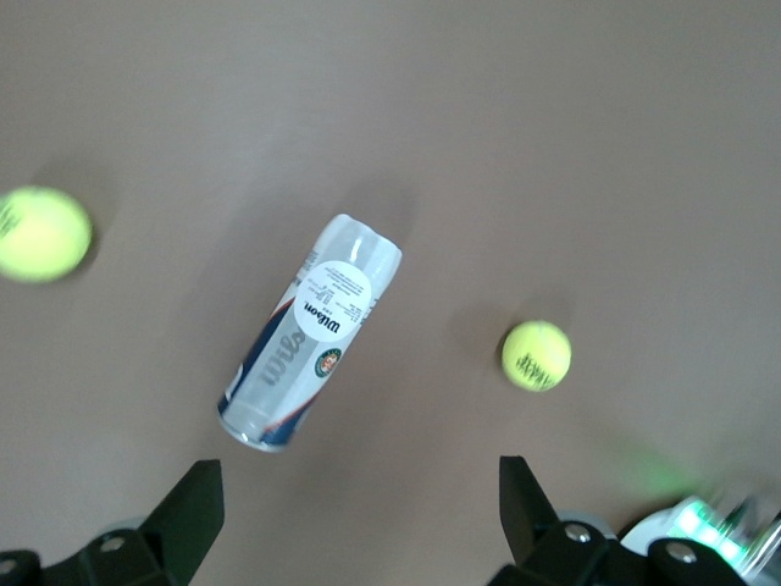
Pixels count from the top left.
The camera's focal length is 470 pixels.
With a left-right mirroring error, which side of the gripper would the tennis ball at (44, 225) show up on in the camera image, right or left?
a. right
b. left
a. right
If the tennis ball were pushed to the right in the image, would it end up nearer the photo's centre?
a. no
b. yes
b. yes
